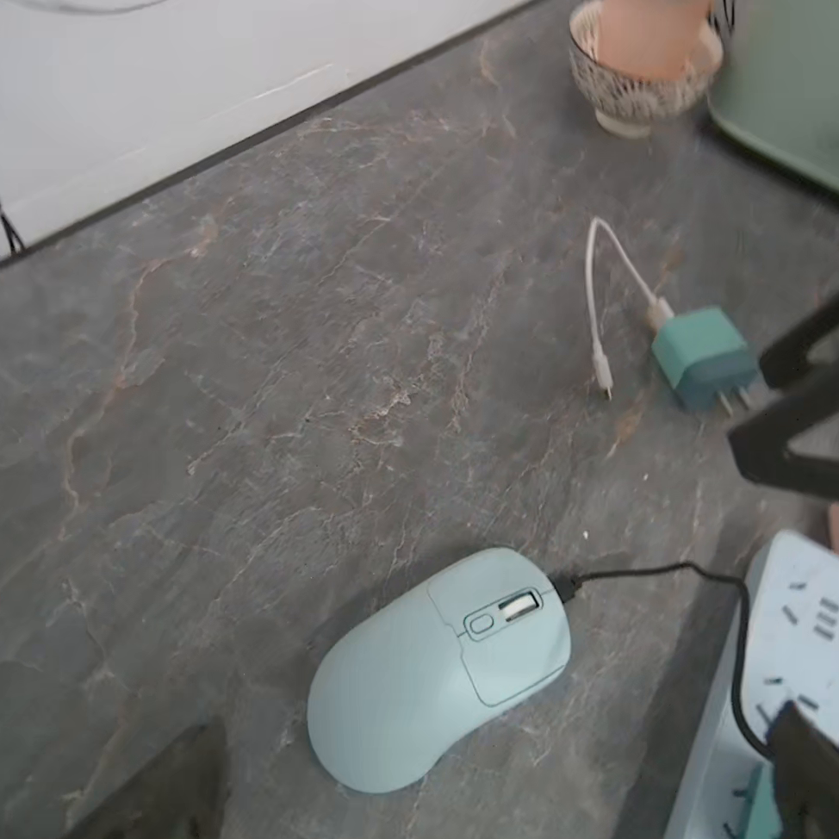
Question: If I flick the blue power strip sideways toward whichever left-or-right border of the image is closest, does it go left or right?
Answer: right

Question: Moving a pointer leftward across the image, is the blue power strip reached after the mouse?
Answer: no

